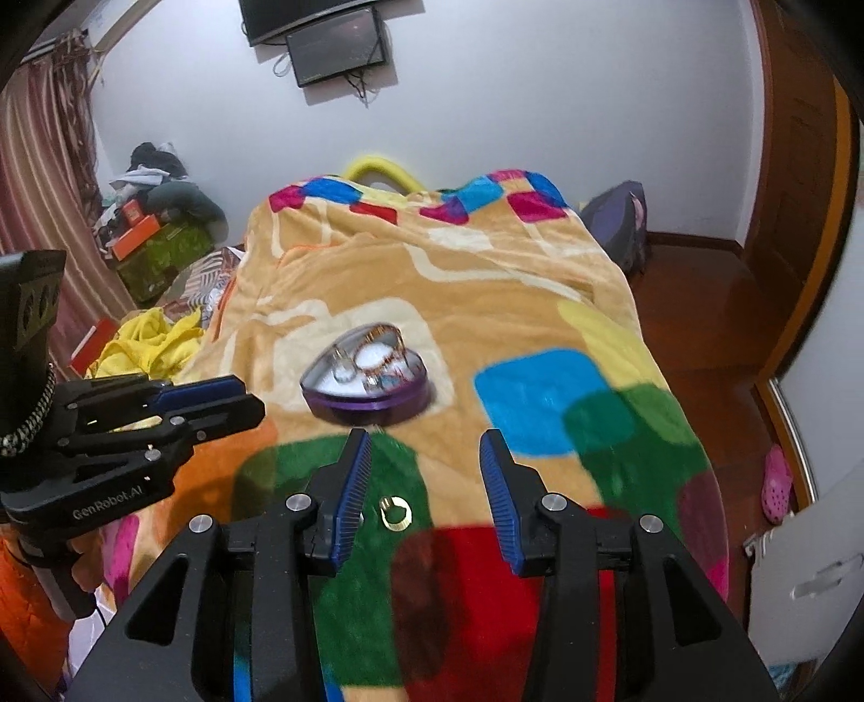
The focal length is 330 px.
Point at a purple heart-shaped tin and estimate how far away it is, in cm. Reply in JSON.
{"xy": [369, 394], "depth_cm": 23.4}
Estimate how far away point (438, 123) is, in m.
1.154
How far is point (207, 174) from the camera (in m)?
1.316
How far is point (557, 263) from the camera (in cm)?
50.9
